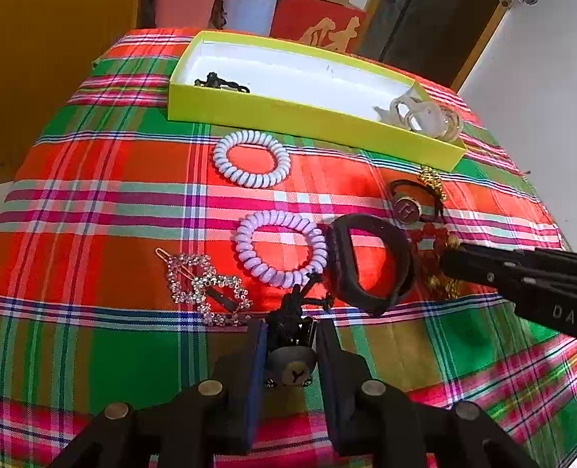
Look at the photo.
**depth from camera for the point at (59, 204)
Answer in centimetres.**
approx. 15.4cm

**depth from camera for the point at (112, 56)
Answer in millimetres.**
approx. 280mm

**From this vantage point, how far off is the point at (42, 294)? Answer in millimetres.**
approx. 122mm

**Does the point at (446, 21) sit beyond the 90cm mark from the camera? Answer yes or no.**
yes

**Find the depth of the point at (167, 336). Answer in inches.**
approx. 5.2in

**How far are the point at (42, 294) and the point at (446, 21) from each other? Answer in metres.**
approx. 2.323m

